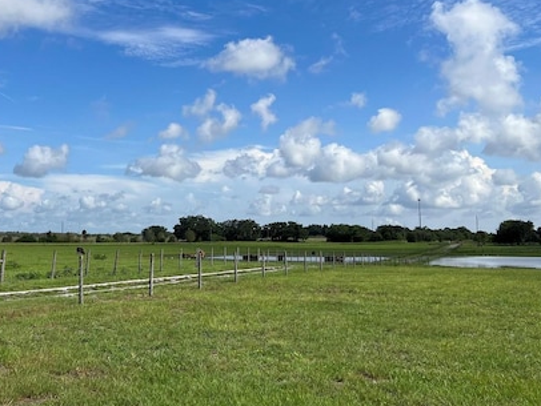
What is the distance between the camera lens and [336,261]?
266 feet

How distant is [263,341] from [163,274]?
2599cm

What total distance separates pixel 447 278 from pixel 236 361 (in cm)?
3384

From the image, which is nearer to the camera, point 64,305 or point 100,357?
point 100,357

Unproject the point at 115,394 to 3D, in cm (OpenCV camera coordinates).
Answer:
(-223, 275, 891)

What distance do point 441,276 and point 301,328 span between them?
33.3 meters

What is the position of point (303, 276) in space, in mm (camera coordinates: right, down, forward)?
(2138, 4931, 42572)

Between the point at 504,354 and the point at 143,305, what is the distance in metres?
11.2

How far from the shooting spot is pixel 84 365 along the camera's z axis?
10696mm

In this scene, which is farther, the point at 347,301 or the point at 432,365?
the point at 347,301

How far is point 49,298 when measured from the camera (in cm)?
2246

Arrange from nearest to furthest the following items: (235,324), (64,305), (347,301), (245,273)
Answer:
(235,324) → (64,305) → (347,301) → (245,273)

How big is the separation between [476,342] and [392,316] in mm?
4692

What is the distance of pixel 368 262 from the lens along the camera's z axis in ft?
257

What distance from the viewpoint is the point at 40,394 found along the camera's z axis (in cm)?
894

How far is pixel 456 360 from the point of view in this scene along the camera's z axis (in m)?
12.2

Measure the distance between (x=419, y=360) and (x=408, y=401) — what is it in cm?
309

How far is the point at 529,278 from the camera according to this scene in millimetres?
45291

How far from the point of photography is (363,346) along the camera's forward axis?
13.3m

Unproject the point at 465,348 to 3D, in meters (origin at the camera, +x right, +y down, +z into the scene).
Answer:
(4.01, 3.00, 13.50)

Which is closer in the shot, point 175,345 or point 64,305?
point 175,345

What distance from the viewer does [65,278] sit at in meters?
32.9

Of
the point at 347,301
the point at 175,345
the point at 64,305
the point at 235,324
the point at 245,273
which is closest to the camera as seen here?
the point at 175,345
